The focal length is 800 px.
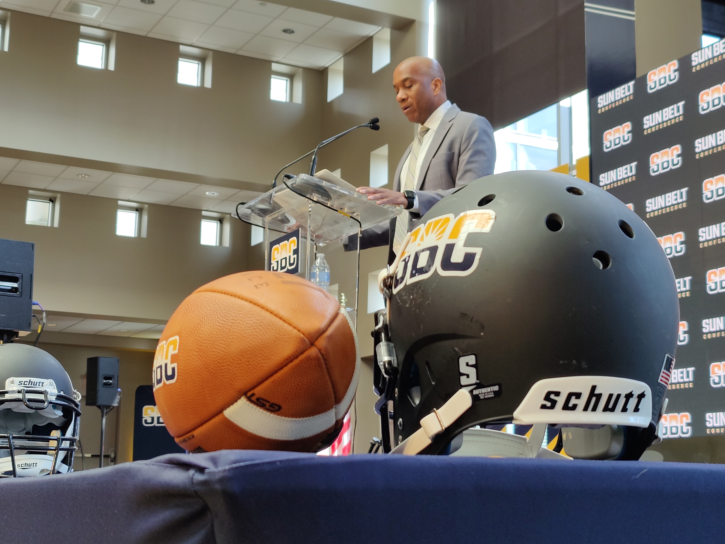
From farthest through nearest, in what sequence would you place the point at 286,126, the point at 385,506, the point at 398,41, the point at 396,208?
the point at 286,126, the point at 398,41, the point at 396,208, the point at 385,506

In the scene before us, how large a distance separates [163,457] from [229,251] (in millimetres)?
12573

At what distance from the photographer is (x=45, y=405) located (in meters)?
2.34

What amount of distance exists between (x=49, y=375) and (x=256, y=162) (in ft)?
27.7

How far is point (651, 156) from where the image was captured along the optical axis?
4.69 m

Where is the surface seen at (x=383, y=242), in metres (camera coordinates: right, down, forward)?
(0.06, -0.09, 2.43)

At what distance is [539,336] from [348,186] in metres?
1.27

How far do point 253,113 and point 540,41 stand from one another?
199 inches

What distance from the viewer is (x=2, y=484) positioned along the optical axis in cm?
77

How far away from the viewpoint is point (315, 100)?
37.5ft

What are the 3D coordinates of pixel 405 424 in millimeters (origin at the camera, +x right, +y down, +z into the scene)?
(61, 219, 1139)

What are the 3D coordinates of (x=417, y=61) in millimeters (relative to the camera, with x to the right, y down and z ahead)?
(183, -700, 2649)

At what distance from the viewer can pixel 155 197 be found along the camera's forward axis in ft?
39.9

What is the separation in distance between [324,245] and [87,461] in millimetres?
13333

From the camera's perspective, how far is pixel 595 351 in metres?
1.01

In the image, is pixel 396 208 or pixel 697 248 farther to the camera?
pixel 697 248

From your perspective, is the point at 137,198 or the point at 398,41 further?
the point at 137,198

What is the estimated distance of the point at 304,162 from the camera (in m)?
10.9

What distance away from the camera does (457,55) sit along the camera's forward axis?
8.22 metres

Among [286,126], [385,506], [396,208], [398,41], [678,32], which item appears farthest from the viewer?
[286,126]

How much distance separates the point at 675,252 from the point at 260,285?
12.6 feet

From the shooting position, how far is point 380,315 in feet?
3.98

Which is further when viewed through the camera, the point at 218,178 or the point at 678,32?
the point at 218,178
